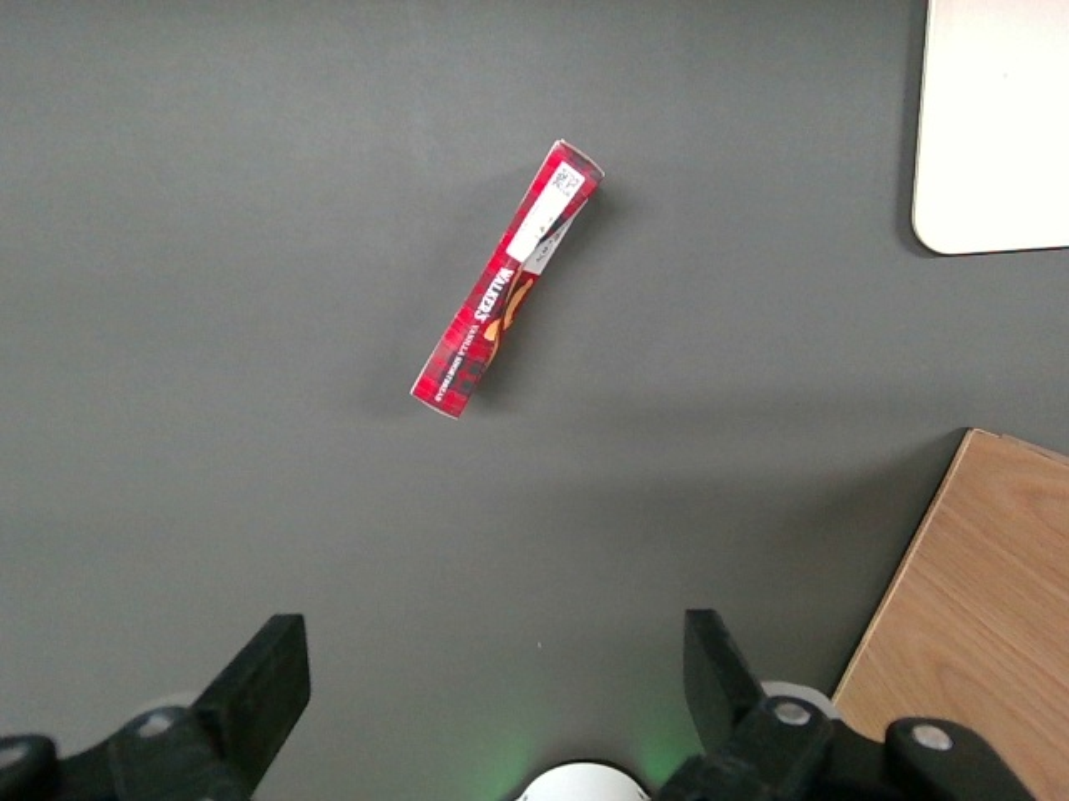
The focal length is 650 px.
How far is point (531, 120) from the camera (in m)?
0.526
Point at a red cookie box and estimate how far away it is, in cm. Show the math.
Location: (505, 281)
Edge pixels: (434, 408), (583, 153)
Apparent size = sqrt((583 - 434)^2 + (408 - 153)^2) = 295 px
True size: about 21.1 cm
Depth = focal length * true size / apparent size = 650 * 21.1 / 295 = 46.5 cm
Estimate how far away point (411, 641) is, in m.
0.651
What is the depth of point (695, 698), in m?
0.138
